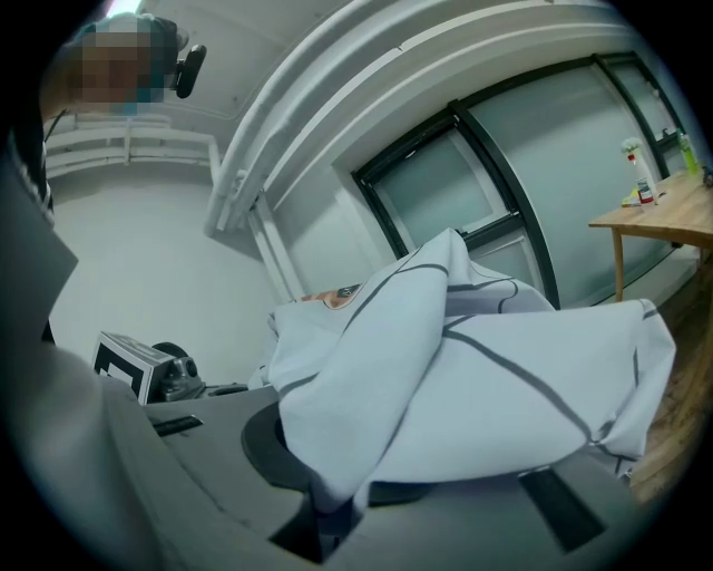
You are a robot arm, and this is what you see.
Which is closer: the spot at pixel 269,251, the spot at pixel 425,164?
Should be the spot at pixel 425,164.
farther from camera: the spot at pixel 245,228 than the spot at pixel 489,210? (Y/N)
Y
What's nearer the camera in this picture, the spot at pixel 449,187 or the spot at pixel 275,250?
The spot at pixel 449,187 is in front.
